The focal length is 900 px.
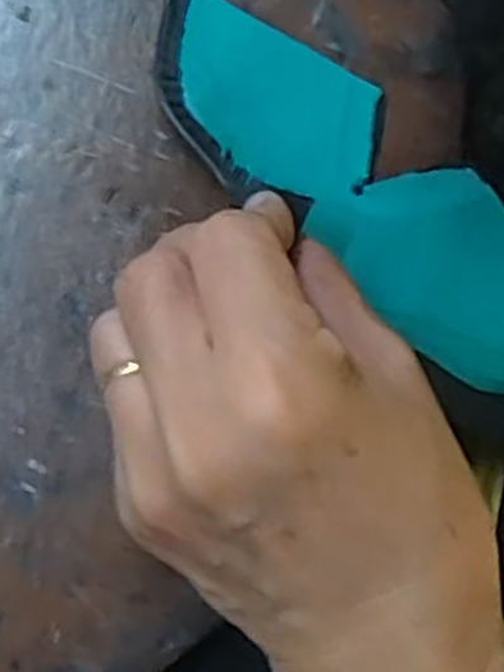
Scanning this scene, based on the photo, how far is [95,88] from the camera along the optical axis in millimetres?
268

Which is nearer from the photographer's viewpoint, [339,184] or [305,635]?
[305,635]

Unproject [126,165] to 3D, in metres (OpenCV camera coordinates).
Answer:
(-0.038, -0.051, 0.266)

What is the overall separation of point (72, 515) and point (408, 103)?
16.0 cm

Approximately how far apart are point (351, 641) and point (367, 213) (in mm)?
120

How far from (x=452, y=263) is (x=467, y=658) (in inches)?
4.39

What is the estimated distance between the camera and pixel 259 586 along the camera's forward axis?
0.687ft

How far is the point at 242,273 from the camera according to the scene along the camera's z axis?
0.198 meters

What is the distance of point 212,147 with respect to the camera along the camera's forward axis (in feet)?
0.848

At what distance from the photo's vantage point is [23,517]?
24.1 cm

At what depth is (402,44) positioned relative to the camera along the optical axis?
0.938 ft

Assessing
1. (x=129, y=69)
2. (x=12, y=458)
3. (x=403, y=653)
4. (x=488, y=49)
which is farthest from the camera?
(x=488, y=49)

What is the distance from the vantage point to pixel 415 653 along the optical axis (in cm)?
21.0

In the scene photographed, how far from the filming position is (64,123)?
0.868ft

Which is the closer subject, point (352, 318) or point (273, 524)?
point (273, 524)

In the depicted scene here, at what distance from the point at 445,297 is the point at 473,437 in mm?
56

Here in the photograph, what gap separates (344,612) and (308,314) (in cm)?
6.7

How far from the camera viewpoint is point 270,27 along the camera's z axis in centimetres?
27.4

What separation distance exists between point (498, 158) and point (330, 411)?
15.6 cm

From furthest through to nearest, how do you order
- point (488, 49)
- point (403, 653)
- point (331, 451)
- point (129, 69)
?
1. point (488, 49)
2. point (129, 69)
3. point (403, 653)
4. point (331, 451)

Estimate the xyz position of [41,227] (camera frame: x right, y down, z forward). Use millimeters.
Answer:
(-61, -32, 257)

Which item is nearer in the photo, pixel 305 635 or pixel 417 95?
pixel 305 635

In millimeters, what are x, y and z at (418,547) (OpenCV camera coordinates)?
(36, 45, 204)
